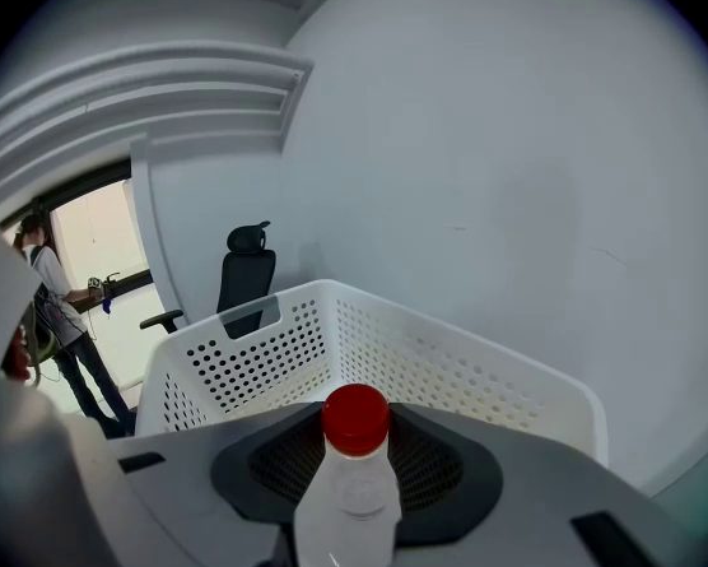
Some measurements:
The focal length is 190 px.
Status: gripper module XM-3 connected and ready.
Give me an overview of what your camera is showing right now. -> A bottle is held at the bottom centre of the view by dark gripper fingers, with a white perforated basket just beyond it. Behind the basket are a plain pale wall and a black office chair with a headrest. On the left, a person stands near bright windows.
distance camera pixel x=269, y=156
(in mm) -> 1240
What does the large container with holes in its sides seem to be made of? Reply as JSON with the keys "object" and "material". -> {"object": "container with holes in its sides", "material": "plastic"}
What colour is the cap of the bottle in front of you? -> The bottle's cap is red.
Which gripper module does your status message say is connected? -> The connected gripper module is XM-3.
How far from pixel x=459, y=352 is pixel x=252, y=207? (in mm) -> 1506
